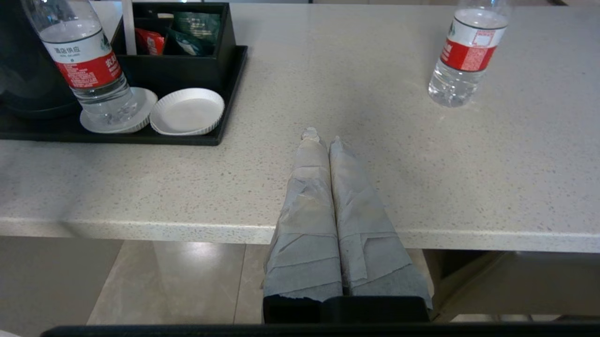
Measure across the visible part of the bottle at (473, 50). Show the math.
Physical size ≈ 6.0 cm
Edge pixels: (446, 41), (490, 57)
Size in pixels = √((490 - 446)² + (57 - 41)²) = 47 px
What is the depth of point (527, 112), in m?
0.42
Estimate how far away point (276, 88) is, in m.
0.47
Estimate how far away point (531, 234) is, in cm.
30.6
